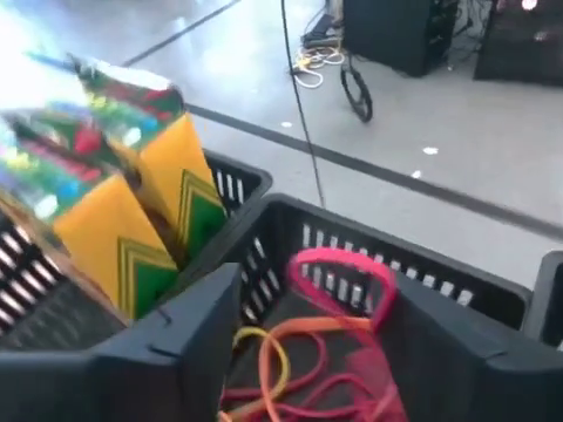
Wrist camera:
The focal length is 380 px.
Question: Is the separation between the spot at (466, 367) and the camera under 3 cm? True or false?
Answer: false

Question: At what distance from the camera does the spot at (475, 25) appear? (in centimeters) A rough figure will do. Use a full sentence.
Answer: The range from the camera to the spot at (475, 25) is 210 cm.

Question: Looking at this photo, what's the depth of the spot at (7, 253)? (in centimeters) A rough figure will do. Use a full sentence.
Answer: Along the camera's viewing axis, the spot at (7, 253) is 19 cm out.

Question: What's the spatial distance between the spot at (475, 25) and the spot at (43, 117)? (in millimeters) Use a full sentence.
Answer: A string stretched from the spot at (475, 25) to the spot at (43, 117) would measure 2483 mm.

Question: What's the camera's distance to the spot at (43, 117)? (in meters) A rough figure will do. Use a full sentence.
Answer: Seen from the camera, the spot at (43, 117) lies at a depth of 0.14 m.

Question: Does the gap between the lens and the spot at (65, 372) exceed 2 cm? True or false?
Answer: true

